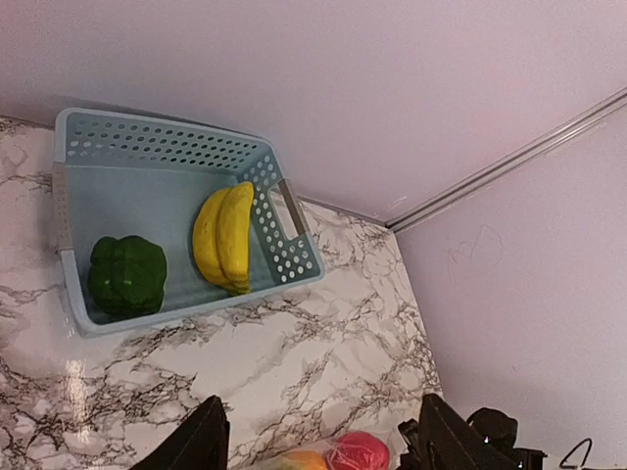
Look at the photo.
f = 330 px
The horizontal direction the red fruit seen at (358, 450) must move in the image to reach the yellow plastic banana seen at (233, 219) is left.
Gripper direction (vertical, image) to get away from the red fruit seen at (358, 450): up.
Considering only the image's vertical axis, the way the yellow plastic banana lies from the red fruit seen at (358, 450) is up.
